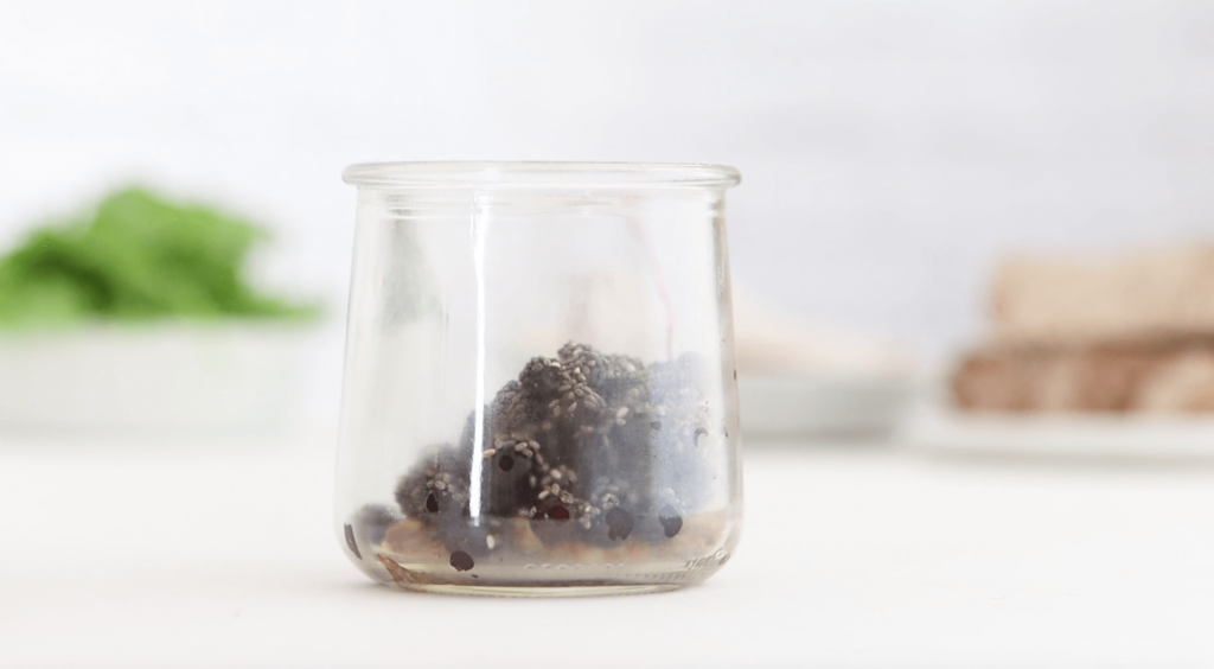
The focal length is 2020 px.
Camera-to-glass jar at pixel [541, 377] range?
36.4 cm

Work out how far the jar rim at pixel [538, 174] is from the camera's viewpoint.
37.4 cm

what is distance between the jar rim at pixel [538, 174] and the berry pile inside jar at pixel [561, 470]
5.5 cm

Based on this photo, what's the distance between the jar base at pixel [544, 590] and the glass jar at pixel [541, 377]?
3.9 cm

